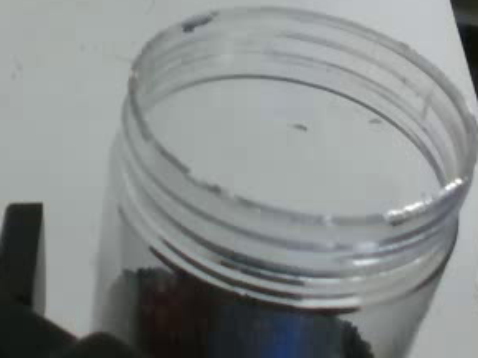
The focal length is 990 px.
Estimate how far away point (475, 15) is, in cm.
119.1
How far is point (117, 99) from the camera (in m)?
0.463
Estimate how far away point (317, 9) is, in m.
0.540
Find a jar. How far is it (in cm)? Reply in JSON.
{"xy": [294, 154], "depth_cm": 19.2}
